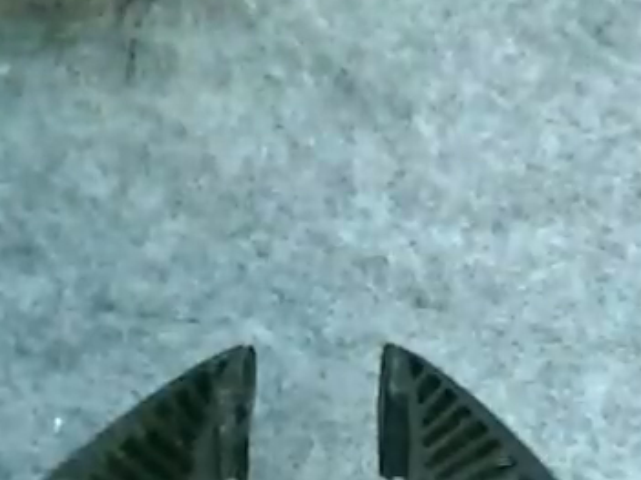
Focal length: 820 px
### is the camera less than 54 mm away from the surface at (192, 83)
no

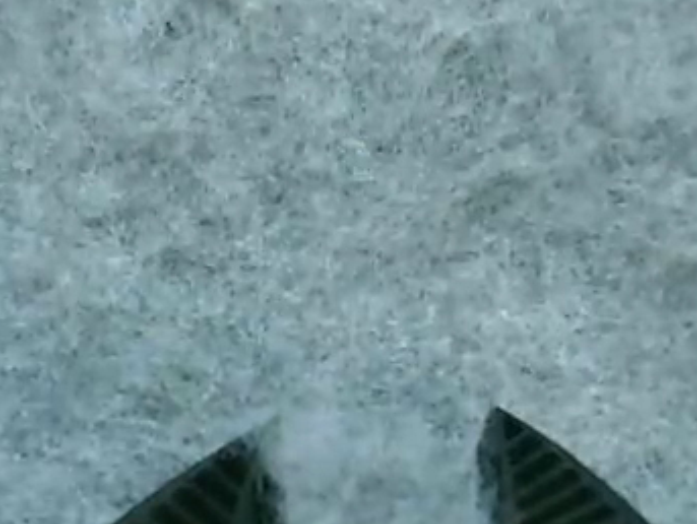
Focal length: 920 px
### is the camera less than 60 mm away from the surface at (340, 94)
no

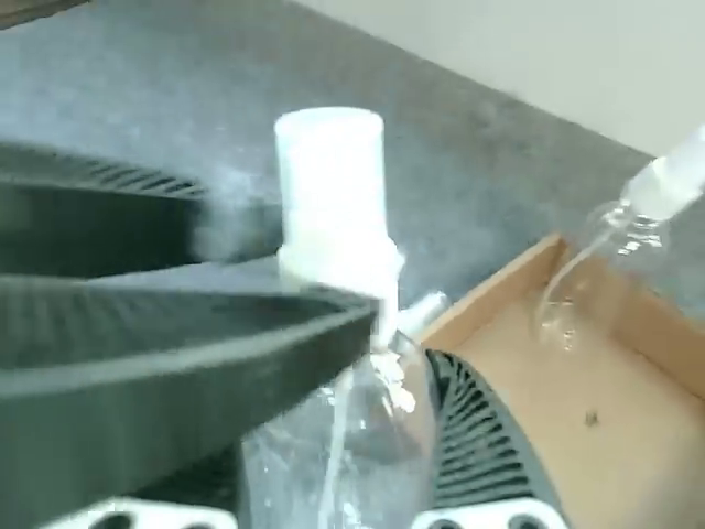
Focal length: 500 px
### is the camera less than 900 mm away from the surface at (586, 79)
yes

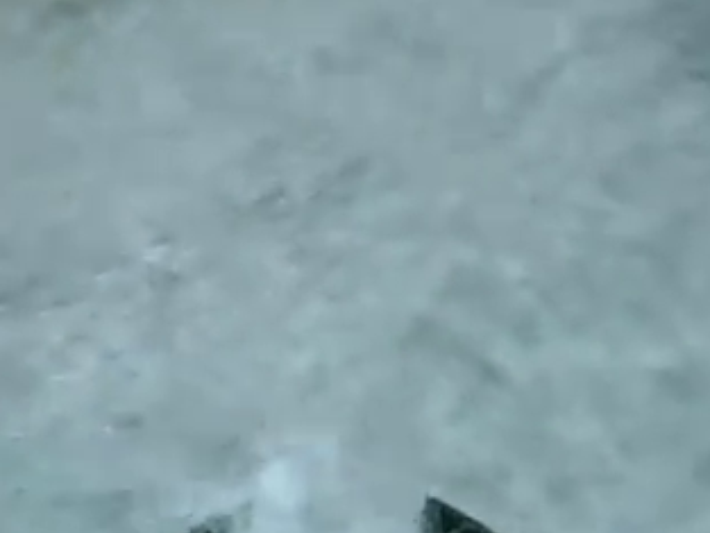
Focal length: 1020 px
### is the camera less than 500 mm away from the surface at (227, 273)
yes

